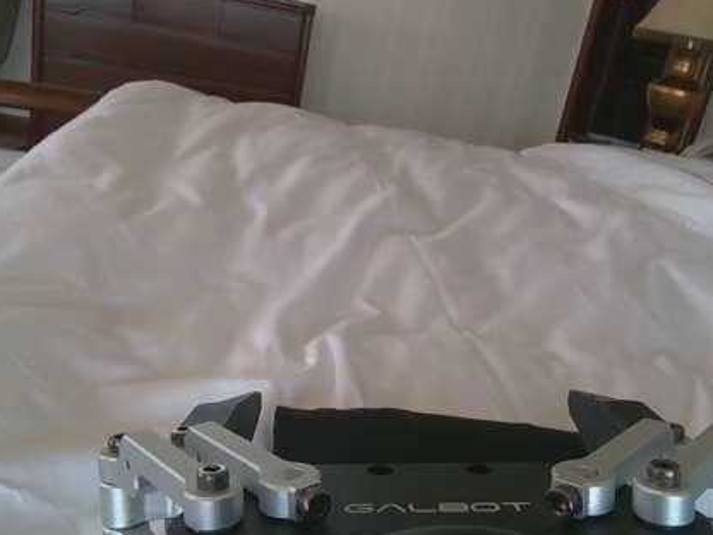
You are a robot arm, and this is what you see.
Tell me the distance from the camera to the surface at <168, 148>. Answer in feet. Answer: The camera is 3.4 feet from the surface at <168, 148>.
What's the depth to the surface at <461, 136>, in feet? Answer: Approximately 12.5 feet.
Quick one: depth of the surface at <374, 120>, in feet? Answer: The camera is 12.1 feet from the surface at <374, 120>.
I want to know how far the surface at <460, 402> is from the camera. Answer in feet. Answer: Somewhere near 1.6 feet.
